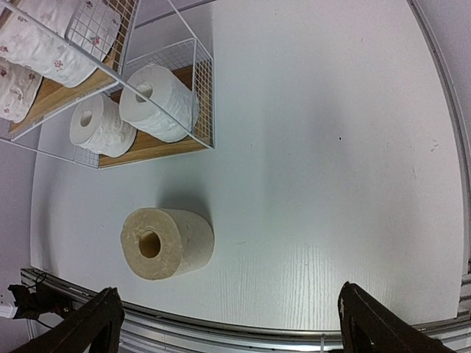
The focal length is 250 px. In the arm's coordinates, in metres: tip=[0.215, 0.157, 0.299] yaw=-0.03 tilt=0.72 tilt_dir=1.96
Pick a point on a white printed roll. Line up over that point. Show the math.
White printed roll: pixel (28, 47)
Going straight down, the gripper lands at: (296, 243)
Gap right in the image ≈ -0.182 m
Gap up in the image ≈ 0.184 m
Image right, in the arm's axes = (cos(yaw), sin(yaw)) = (cos(-0.03), sin(-0.03)) = (1.000, -0.030)
Image up, in the arm's axes = (-sin(yaw), cos(yaw)) = (0.030, 1.000)
Move = gap right × image right + gap up × image up = -0.182 × (1.000, -0.030) + 0.184 × (0.030, 1.000) = (-0.176, 0.189) m
New position = tip + move = (0.215, 0.157) + (-0.176, 0.189) = (0.039, 0.346) m
Distance to move = √((-0.176)² + 0.189²) = 0.258 m
Lined up already (within 0.02 m)? 0.258 ≥ 0.02, so no
